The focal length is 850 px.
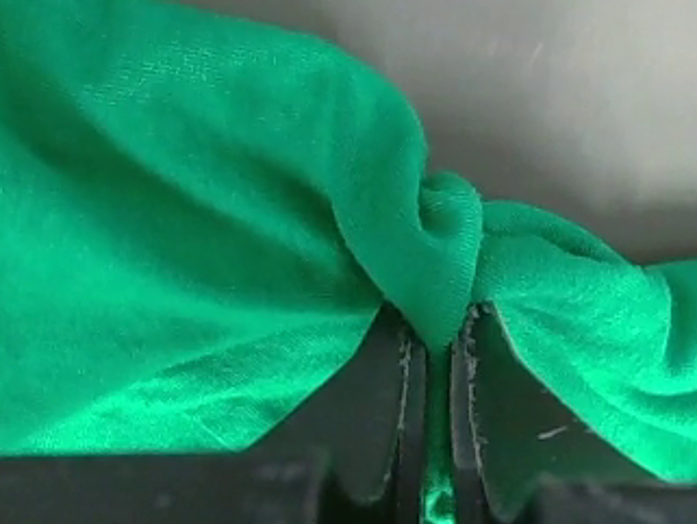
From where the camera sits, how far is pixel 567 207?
0.514ft

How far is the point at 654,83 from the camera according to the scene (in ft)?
0.477

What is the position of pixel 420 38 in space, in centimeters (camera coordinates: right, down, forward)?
(1.2, -3.6, 13.5)

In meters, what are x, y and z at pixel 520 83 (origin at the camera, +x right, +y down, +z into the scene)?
(0.029, -0.031, 0.142)

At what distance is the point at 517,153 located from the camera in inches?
5.86

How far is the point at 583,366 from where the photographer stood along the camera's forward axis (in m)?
0.153

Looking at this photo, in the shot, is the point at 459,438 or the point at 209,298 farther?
the point at 209,298

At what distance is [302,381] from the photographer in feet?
0.488

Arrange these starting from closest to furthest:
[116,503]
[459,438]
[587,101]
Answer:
[116,503] → [459,438] → [587,101]

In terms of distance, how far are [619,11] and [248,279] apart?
0.076m

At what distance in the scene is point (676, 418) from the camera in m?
0.159

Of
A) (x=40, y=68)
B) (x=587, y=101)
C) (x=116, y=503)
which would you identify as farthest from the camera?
(x=587, y=101)

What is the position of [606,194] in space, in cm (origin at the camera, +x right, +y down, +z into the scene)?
(4.9, -1.3, 15.6)

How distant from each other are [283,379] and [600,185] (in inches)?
2.66

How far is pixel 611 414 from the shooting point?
0.526 feet

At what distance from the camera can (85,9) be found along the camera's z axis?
125mm

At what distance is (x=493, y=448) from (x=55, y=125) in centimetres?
8.5

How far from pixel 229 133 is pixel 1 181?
0.111ft

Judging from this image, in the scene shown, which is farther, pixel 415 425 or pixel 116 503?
pixel 415 425

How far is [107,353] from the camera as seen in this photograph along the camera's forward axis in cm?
14.3

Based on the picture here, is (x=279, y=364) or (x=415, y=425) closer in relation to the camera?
(x=415, y=425)

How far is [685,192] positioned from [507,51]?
1.93 inches
